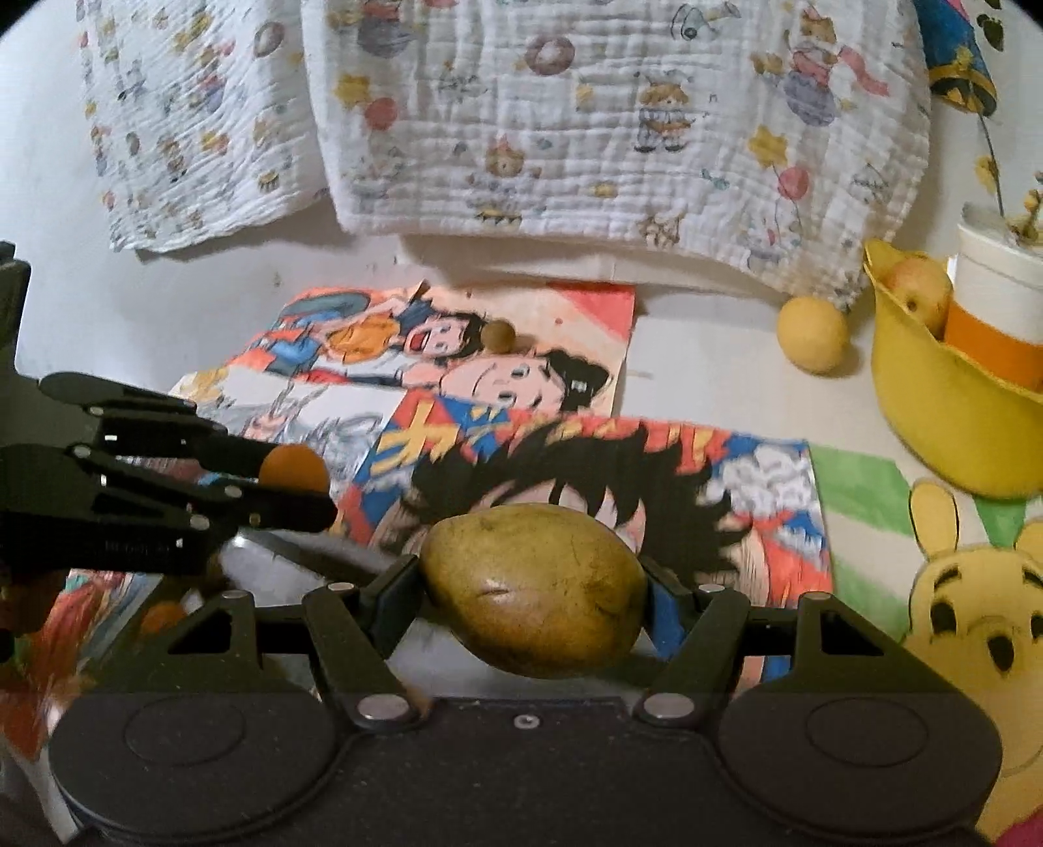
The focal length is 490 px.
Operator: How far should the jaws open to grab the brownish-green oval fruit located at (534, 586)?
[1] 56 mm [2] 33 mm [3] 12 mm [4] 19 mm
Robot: 1
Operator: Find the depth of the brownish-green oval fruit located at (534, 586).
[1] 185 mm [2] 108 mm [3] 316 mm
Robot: 2
